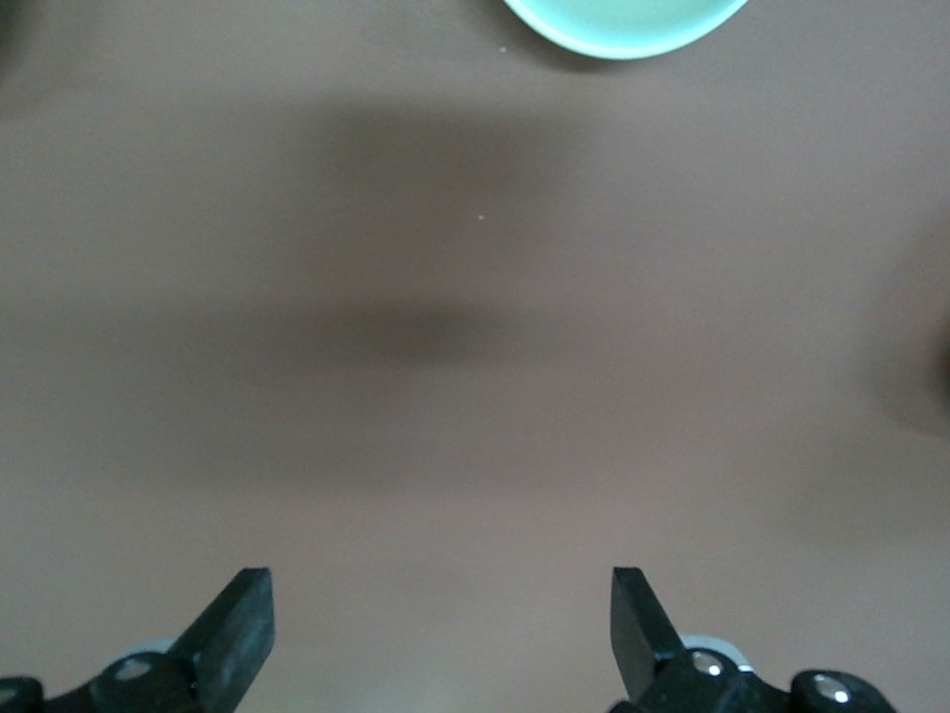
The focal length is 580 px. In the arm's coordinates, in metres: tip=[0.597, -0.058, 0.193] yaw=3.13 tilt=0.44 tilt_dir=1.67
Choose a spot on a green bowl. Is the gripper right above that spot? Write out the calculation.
Green bowl: at (598, 28)
Where the gripper would land: (442, 303)
Error right in the image: about 0.073 m
Error up in the image: about 0.137 m
Image right, in the arm's axes = (cos(yaw), sin(yaw)) = (cos(3.13), sin(3.13)) = (-1.000, 0.012)
Image up, in the arm's axes = (-sin(yaw), cos(yaw)) = (-0.012, -1.000)
Move = error right * image right + error up * image up = 0.073 * (-1.000, 0.012) + 0.137 * (-0.012, -1.000) = (-0.075, -0.136) m
Goal = tip + move = (0.597, -0.058) + (-0.075, -0.136) = (0.522, -0.194) m
Distance to move = sqrt((-0.075)^2 + (-0.136)^2) = 0.155 m
Lined up (within 0.02 m)? 0.155 >= 0.02, so no
